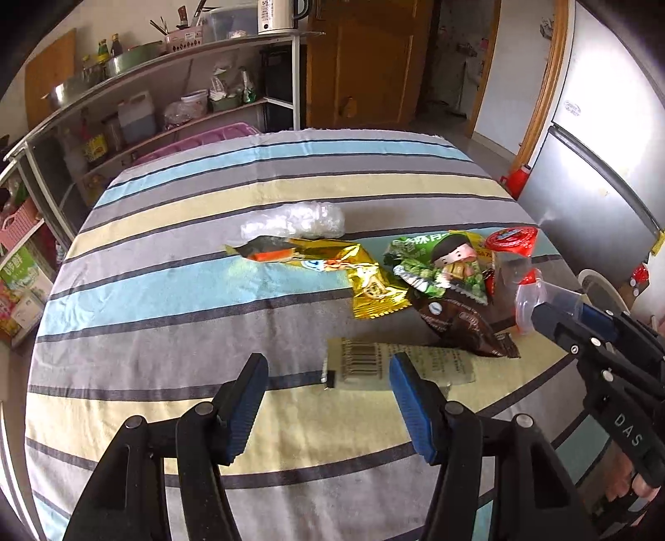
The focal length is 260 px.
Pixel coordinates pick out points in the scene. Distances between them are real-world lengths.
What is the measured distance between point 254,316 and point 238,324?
0.039ft

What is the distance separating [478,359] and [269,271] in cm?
15.5

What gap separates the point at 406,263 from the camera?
13.3 cm

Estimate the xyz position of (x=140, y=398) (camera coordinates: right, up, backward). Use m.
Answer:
(-0.117, -0.066, -0.116)

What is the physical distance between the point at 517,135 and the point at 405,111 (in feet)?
4.32

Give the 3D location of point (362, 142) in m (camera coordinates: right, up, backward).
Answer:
(0.048, 0.214, -0.322)

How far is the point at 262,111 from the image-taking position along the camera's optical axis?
102.0cm

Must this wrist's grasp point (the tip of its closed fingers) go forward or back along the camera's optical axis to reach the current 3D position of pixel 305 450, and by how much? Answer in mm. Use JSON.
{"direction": "back", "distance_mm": 20}

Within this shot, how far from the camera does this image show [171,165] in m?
0.28

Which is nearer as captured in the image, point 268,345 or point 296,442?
point 296,442

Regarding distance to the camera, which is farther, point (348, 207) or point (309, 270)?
point (348, 207)

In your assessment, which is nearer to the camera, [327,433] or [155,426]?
[155,426]

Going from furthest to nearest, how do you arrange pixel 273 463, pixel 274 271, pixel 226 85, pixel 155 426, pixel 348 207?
1. pixel 226 85
2. pixel 348 207
3. pixel 274 271
4. pixel 273 463
5. pixel 155 426

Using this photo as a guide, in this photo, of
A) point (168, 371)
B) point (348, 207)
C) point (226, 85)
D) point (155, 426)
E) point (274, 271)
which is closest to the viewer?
point (155, 426)

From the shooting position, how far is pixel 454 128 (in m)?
2.09

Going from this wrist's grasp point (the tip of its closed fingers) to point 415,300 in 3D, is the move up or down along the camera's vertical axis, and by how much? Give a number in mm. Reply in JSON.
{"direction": "up", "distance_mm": 29}

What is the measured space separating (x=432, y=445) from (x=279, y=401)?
0.285ft

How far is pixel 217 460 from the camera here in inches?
2.31

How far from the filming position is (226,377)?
5.17 inches

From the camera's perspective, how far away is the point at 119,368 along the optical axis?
0.12m

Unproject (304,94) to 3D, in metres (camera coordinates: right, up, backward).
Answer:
(-0.114, 0.892, -0.903)

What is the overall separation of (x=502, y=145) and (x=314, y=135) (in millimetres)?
2474

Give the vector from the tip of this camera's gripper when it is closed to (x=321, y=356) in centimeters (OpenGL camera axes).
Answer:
(-0.5, -0.2, -1.2)

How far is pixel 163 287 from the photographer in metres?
0.17

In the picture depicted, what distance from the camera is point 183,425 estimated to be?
0.204 ft

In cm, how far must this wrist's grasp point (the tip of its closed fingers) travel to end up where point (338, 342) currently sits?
1.0

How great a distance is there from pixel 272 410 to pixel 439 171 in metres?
0.32
